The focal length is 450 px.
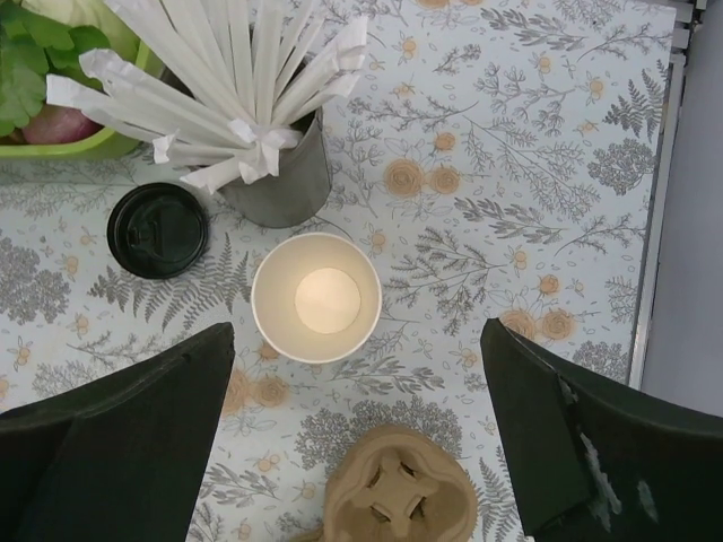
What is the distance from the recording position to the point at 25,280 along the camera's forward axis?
16.72 inches

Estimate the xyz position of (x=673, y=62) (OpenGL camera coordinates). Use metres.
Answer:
(0.324, 0.222, -0.456)

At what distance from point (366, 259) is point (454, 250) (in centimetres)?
15.8

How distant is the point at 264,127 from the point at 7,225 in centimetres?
32.5

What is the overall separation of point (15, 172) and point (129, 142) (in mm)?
132

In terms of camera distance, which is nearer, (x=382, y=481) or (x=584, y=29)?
(x=382, y=481)

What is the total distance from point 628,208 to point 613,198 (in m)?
0.018

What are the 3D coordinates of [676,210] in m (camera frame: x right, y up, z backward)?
(0.315, 0.066, -0.441)

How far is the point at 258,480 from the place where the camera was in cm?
41.0

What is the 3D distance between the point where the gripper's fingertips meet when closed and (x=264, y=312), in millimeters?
180

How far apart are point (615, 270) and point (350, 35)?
1.144 feet

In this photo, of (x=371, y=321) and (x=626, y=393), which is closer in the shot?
(x=626, y=393)

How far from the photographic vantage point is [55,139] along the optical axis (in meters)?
0.373

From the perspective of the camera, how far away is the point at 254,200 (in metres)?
0.336

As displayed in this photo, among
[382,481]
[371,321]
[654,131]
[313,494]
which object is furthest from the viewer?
[654,131]

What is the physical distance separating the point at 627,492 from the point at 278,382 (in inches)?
14.78

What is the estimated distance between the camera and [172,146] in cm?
23.7

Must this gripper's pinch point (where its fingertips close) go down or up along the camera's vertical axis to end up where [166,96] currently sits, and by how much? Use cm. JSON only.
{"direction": "up", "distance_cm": 12.1}

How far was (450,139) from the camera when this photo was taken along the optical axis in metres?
0.441

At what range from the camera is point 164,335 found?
1.382ft

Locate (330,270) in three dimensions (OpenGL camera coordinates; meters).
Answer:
(-0.029, 0.005, -0.408)

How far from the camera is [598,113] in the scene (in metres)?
0.445

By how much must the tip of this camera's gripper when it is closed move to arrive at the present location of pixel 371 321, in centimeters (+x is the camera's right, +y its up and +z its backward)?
(0.8, -1.2, -16.0)

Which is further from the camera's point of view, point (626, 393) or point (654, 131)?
point (654, 131)

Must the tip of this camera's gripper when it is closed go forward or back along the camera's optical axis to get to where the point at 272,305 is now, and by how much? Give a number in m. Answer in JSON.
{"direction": "forward", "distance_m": 0.188}

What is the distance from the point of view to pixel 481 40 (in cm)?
45.1

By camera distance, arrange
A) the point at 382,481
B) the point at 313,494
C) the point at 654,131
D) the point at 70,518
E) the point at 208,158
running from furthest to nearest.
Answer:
the point at 654,131, the point at 313,494, the point at 382,481, the point at 208,158, the point at 70,518
